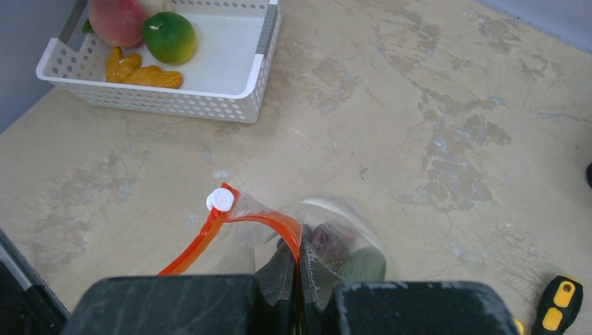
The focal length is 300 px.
Find the depth of the spot at pixel (x=439, y=54).
A: 24.2 cm B: 44.2 cm C: 13.2 cm
=> B
What's the straight distance from the spot at pixel (x=5, y=240) over to the spot at pixel (x=26, y=283)?
A: 11.2 cm B: 7.8 cm
=> B
Please determine how far apart the spot at pixel (x=2, y=202) and the spot at pixel (x=305, y=197) are.
A: 43.5 cm B: 93.1 cm
=> A
Please tell me the depth of the spot at pixel (x=2, y=202) as seen from the camera.
A: 21.6 cm B: 42.9 cm
=> B
